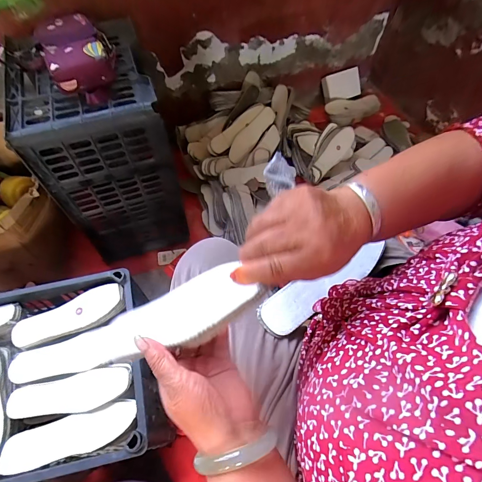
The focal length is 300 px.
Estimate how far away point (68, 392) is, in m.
0.52
